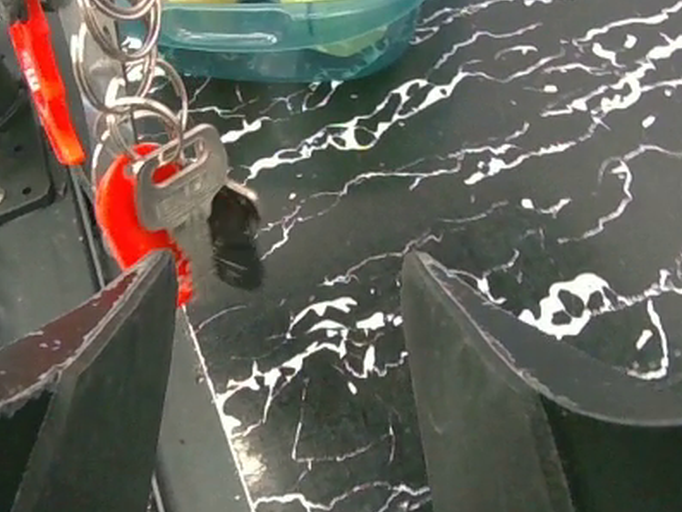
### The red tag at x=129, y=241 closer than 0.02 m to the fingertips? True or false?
False

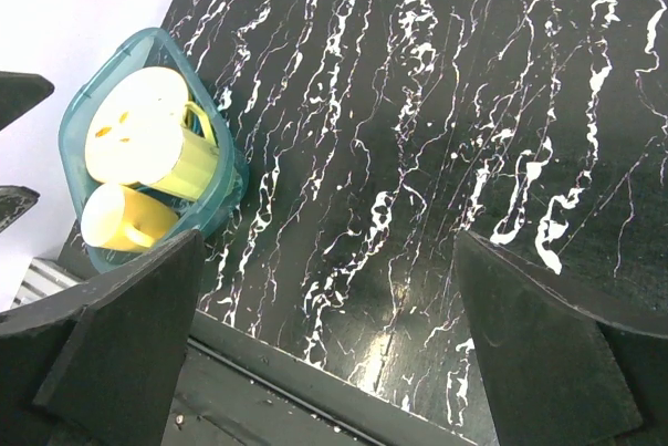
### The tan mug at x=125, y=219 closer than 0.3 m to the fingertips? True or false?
False

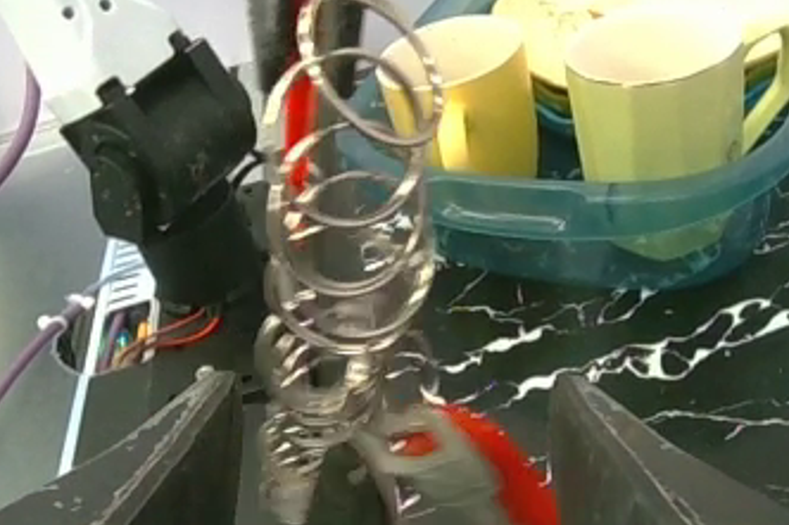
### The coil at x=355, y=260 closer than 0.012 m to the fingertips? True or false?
False

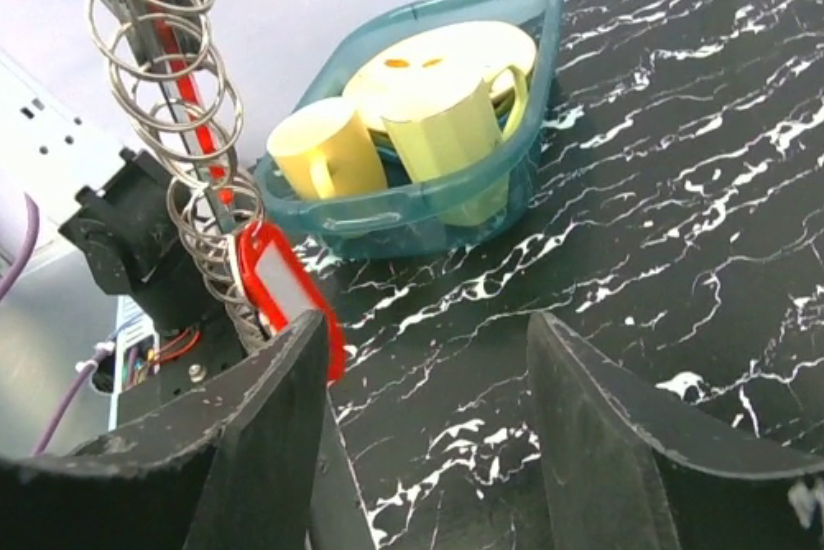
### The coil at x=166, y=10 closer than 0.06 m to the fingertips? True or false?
False

